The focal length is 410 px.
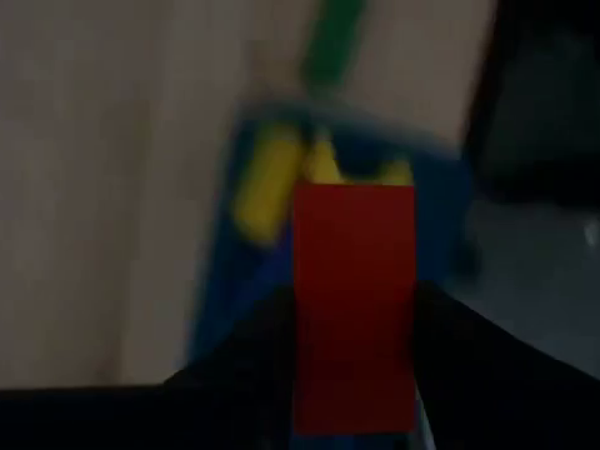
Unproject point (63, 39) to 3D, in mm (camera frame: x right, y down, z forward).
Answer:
(-125, -98, 218)

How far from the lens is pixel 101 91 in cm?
22.7

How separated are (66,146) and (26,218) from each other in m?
0.047

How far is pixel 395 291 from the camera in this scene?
0.092 meters

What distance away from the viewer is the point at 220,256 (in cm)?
25.1

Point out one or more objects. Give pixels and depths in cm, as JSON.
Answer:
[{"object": "red bar block", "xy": [350, 300], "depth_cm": 9.2}]

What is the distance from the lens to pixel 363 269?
0.092m

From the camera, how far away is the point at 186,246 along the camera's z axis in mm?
252

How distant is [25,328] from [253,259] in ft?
0.466

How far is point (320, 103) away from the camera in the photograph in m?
0.247

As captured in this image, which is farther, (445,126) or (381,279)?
(445,126)

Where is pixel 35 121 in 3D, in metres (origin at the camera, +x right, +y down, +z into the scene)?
(-0.143, -0.056, 0.224)

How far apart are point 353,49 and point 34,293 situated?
0.238 metres

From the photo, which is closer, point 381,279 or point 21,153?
point 381,279

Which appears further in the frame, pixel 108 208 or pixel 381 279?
pixel 108 208

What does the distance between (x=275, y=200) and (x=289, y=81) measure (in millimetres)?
73

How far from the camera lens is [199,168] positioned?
0.243m

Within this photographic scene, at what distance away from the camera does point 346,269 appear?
0.092 m
